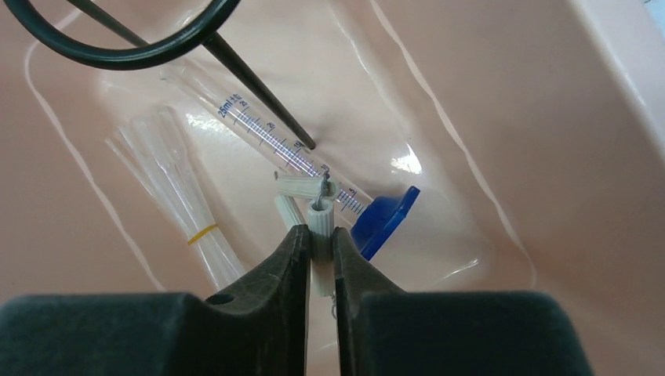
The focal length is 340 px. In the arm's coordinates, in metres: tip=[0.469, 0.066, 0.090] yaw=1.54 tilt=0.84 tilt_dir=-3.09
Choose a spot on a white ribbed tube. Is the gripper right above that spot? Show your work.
White ribbed tube: at (319, 215)
Spot straight below the gripper: (336, 215)
Error right in the image ≈ 0.002 m
Error up in the image ≈ 0.010 m
Image right, in the arm's axes = (cos(yaw), sin(yaw)) = (cos(1.54), sin(1.54)) = (0.031, 1.000)
Image up, in the arm's axes = (-sin(yaw), cos(yaw)) = (-1.000, 0.031)
Move = error right × image right + error up × image up = 0.002 × (0.031, 1.000) + 0.010 × (-1.000, 0.031) = (-0.010, 0.002) m
Target = tip + move = (0.469, 0.066) + (-0.010, 0.002) = (0.459, 0.068) m
Length of the move = √((-0.010)² + 0.002²) = 0.010 m
Lined up (within 0.02 m)? 0.010 < 0.02, so yes
